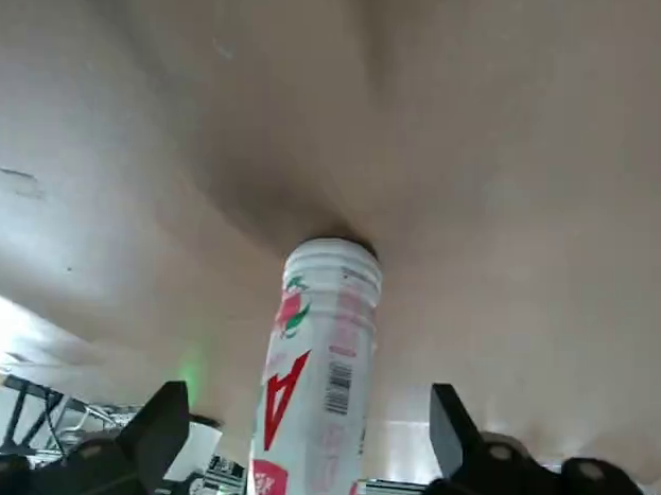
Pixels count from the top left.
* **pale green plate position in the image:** Not in view
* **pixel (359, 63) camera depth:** 0.169 meters
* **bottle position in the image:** (316, 355)
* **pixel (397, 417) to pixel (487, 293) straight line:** 0.386 meters
